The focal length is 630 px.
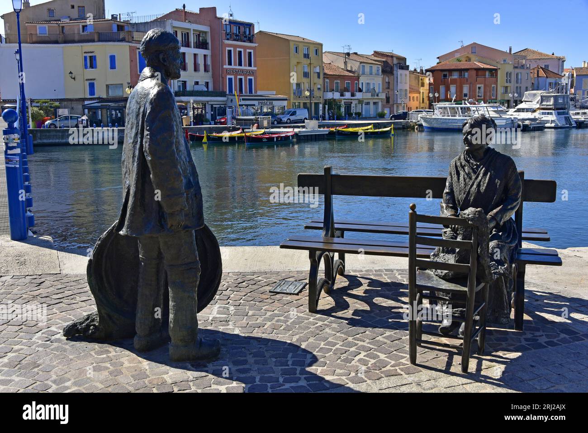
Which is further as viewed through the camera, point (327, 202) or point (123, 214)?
point (327, 202)

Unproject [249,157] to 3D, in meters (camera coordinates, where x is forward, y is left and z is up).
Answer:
(35.34, 2.51, 3.31)

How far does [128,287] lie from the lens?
4.86 meters

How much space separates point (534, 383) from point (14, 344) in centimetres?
377

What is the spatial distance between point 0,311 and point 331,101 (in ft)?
245

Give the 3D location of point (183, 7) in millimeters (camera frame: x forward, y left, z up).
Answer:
(59594, 10448, 19865)

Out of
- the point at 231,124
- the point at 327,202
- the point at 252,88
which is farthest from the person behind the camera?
the point at 252,88

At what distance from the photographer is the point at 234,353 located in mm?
4609

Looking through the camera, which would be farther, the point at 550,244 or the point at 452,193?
the point at 550,244

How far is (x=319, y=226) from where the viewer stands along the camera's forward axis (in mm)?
6727

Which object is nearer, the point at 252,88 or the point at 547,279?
the point at 547,279

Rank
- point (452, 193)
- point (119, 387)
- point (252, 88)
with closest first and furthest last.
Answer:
point (119, 387), point (452, 193), point (252, 88)

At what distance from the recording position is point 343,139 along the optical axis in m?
53.3

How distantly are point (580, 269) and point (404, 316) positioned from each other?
2624 mm

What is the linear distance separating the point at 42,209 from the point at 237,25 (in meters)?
50.3

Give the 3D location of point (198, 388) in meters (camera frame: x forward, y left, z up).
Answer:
(3.99, 0.60, -1.09)

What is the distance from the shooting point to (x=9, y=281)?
6.63m

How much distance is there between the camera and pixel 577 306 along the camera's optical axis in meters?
5.70

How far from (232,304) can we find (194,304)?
143 cm

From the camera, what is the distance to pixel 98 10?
6372cm

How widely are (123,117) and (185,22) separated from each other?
39.3 feet

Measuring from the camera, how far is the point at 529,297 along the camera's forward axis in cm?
604
